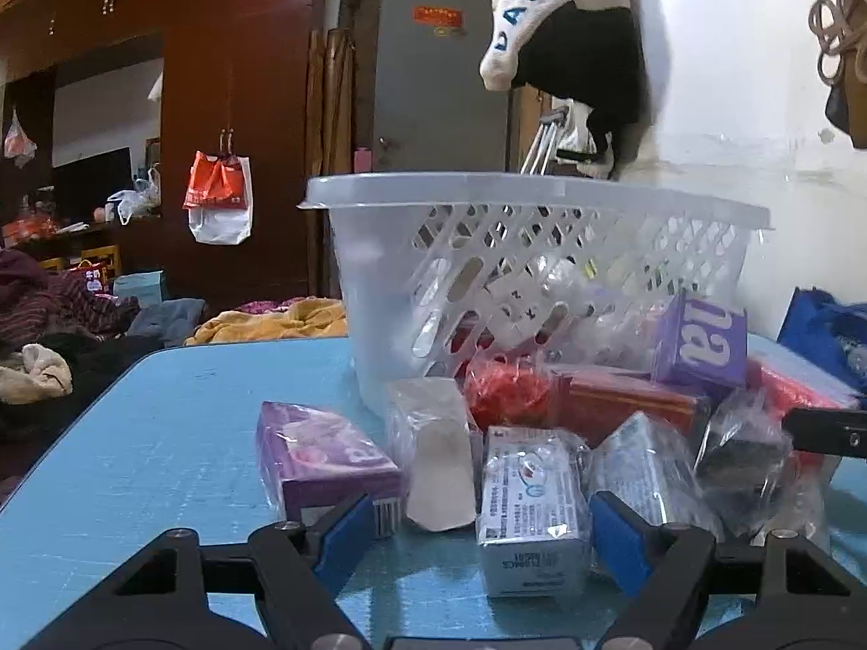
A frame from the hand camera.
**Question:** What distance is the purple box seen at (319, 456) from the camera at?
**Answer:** Close to 16.5 centimetres.

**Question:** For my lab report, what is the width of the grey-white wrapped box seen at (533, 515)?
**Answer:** Looks like 3.2 centimetres.

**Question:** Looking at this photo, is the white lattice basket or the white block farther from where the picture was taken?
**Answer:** The white lattice basket, it's more distant.

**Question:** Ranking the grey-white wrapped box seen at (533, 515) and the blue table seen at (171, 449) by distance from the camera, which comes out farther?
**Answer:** I'd go with the blue table.

